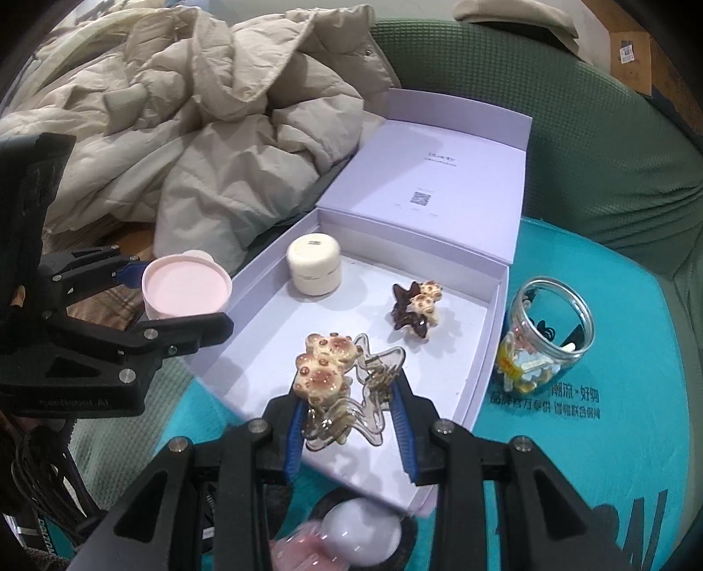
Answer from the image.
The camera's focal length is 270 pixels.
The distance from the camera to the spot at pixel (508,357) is 18 centimetres.
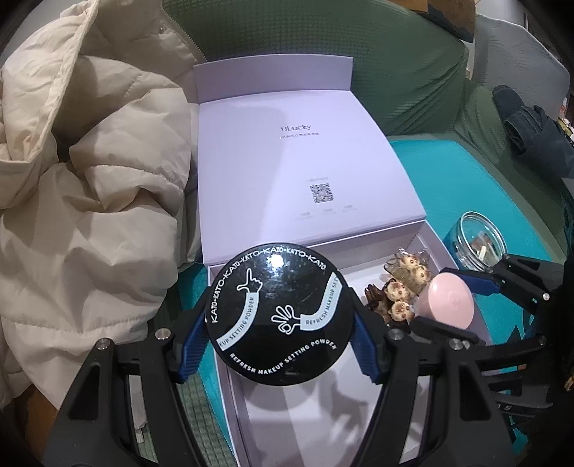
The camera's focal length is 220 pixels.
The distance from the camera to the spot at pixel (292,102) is 25 centimetres.
